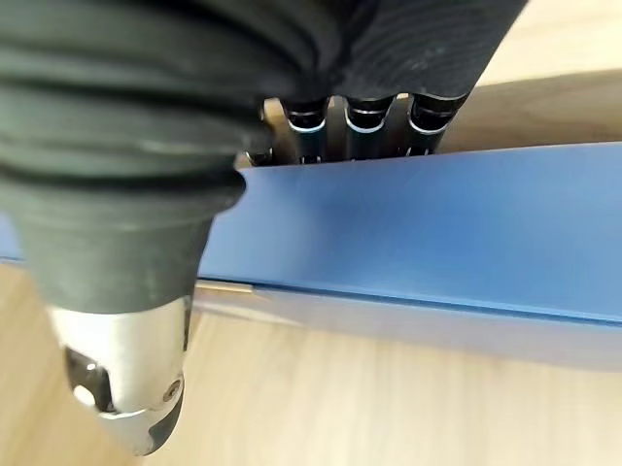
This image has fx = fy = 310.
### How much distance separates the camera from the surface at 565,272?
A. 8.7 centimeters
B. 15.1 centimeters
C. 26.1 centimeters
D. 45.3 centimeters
A

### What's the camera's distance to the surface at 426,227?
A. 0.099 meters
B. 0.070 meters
A

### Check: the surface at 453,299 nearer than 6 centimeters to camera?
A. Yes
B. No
B

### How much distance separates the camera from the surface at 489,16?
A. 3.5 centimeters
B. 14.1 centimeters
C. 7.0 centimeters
C

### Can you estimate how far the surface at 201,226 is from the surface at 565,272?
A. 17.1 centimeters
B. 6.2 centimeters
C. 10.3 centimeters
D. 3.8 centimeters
C

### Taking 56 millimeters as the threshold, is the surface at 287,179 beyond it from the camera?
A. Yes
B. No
A

